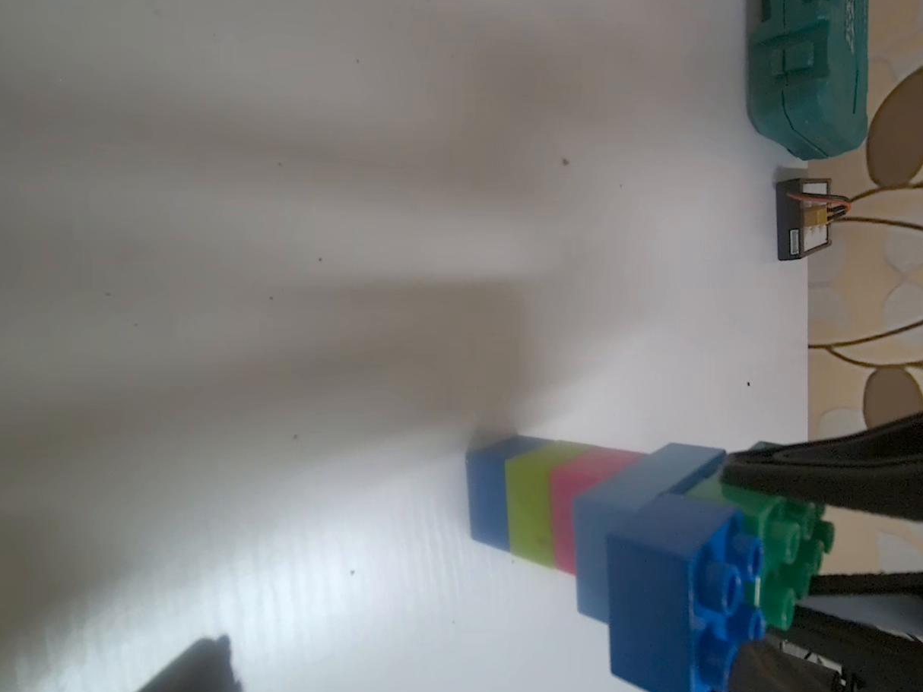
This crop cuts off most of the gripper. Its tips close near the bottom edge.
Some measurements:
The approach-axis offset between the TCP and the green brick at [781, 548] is 3.3 cm.
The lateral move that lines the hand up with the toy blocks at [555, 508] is 2.3 cm to the right.
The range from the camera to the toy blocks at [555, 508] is 15.9 cm.
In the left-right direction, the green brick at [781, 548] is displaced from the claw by 7.4 cm to the right.
